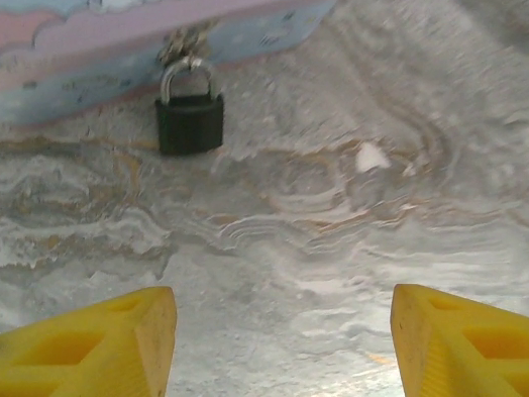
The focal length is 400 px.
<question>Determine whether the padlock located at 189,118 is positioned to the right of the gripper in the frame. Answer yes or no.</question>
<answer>no</answer>
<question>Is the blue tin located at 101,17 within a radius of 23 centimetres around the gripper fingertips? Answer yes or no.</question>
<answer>yes</answer>
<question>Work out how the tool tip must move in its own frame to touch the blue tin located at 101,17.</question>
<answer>6.1 centimetres left / 5.8 centimetres up / 7.0 centimetres forward</answer>
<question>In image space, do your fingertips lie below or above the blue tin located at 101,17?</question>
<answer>below</answer>
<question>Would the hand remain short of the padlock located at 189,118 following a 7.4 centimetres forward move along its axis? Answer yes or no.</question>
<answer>yes</answer>
